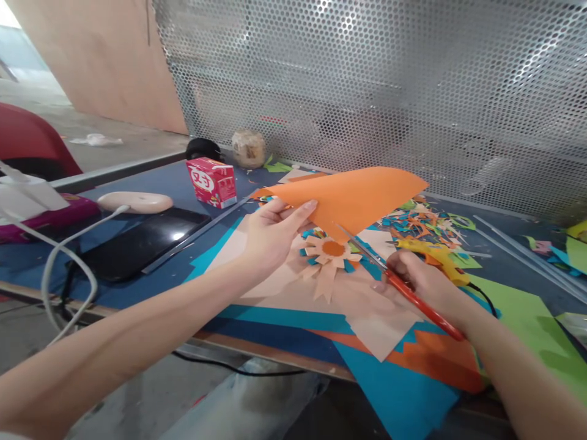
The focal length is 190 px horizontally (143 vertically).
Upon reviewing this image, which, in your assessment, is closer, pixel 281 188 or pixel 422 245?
pixel 281 188

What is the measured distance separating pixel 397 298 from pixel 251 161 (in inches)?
21.60

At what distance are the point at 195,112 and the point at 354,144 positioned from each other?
74.3 centimetres

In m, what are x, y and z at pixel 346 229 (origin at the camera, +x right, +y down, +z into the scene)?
(0.064, 0.015, 0.225)

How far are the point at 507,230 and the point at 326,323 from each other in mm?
618

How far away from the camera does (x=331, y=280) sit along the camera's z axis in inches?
10.96

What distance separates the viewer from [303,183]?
22.5 cm

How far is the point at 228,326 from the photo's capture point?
0.23 m

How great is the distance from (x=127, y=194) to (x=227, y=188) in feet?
0.53

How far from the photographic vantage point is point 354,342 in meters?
0.21

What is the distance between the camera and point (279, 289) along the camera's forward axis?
0.26 m

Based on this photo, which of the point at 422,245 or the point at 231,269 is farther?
the point at 422,245

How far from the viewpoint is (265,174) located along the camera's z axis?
1.855 feet

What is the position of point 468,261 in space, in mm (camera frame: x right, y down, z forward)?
(346, 110, 339)

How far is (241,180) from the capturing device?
1.711 ft

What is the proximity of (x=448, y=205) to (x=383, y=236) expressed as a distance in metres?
0.36

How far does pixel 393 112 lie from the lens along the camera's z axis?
119.0 centimetres

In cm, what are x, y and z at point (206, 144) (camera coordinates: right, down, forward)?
(-21.7, -25.3, 52.5)

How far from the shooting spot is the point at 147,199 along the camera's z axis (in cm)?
37.2

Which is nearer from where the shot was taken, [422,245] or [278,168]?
[422,245]

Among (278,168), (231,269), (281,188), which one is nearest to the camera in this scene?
(231,269)

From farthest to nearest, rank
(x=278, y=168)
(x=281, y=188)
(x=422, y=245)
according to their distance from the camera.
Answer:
(x=278, y=168)
(x=422, y=245)
(x=281, y=188)

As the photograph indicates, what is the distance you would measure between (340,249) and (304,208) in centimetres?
15.1
